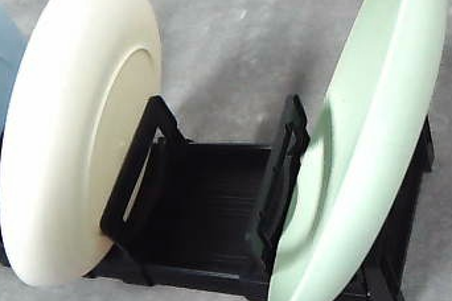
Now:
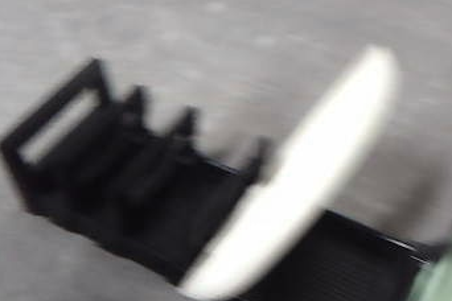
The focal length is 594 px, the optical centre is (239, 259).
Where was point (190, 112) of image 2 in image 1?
hidden
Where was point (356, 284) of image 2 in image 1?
[242, 207]
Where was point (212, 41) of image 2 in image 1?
hidden
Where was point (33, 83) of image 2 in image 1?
out of view
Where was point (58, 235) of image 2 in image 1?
out of view
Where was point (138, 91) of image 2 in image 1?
out of view
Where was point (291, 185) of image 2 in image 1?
[17, 148]
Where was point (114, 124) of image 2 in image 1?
out of view
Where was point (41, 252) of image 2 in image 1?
out of view
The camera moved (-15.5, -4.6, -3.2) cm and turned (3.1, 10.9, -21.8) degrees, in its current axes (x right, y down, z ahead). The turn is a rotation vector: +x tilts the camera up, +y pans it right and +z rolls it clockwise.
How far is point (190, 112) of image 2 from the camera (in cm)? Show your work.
In image 1: hidden, so can't triangulate
Estimated depth ≈ 45.8 cm
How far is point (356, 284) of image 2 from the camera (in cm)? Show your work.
In image 1: (242, 207)
Lens distortion: small
With the camera's turn undone = (242, 207) rotated by (-3.1, -10.9, 21.8) degrees = (144, 221)
Disparity in x = 144 - 356 = -212 px
Pixels from centre = 144 - 239 = -95 px
Depth = (focal length · move right - pixels from centre · move ahead) / disparity = (594 · (-15.5) - (-95) · (-3.2)) / (-212) = (-9207 - 304) / (-212) = -9511 / (-212) = 44.9 cm
